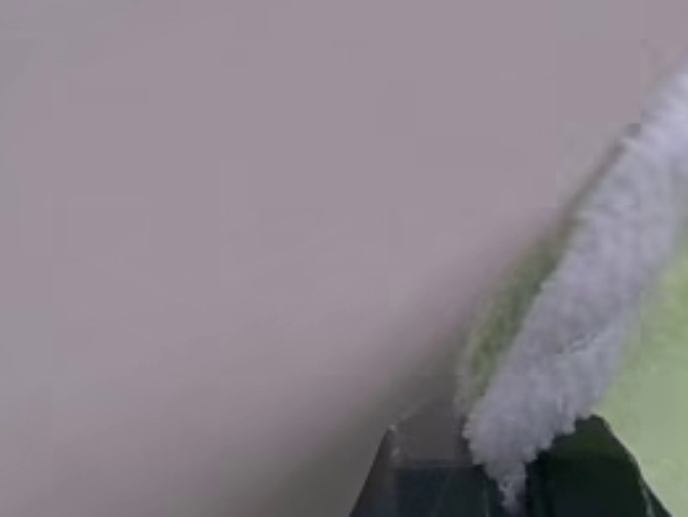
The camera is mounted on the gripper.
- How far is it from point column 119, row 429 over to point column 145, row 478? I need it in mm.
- 13 mm
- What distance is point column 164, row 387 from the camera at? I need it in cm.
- 20.0 cm
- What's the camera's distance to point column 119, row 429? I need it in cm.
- 19.5 cm
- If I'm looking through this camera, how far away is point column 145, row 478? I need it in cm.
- 18.6 cm
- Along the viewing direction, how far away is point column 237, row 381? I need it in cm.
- 19.7 cm
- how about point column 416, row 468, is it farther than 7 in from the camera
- no
